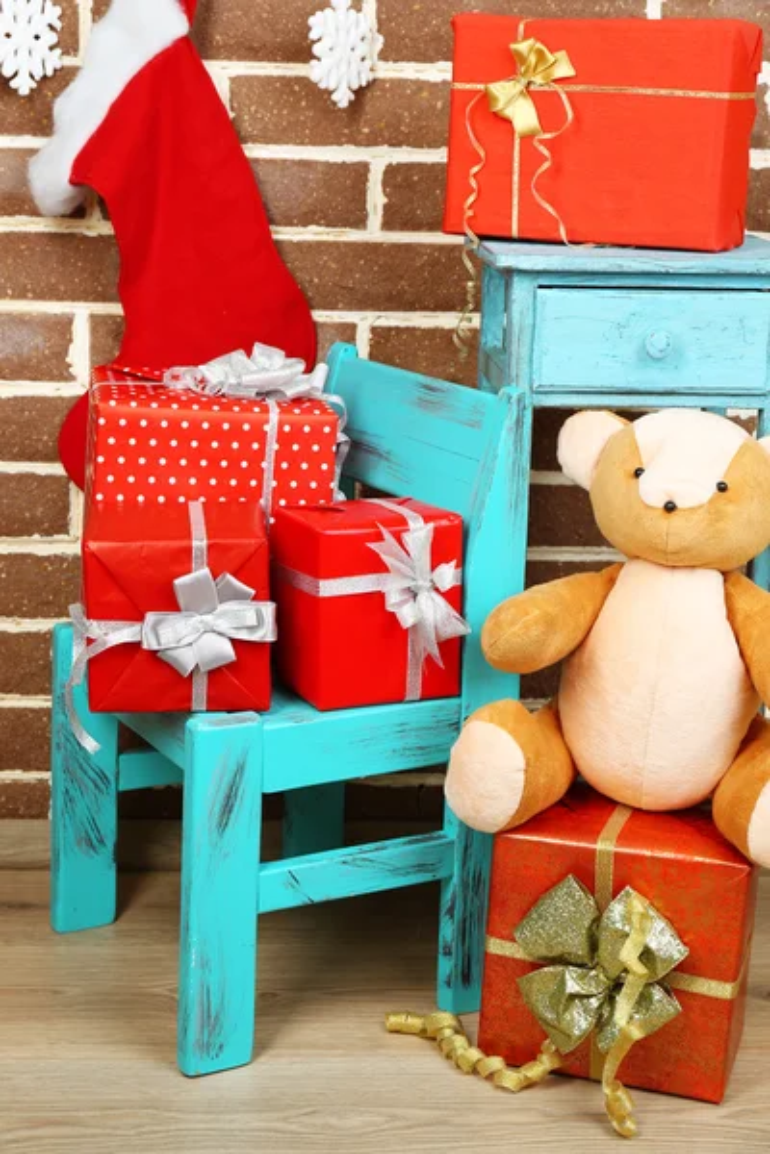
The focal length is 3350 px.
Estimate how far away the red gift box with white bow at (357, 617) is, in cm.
278.1
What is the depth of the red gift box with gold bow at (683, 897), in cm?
274.7
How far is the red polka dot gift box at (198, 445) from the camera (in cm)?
283.0
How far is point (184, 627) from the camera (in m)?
2.73
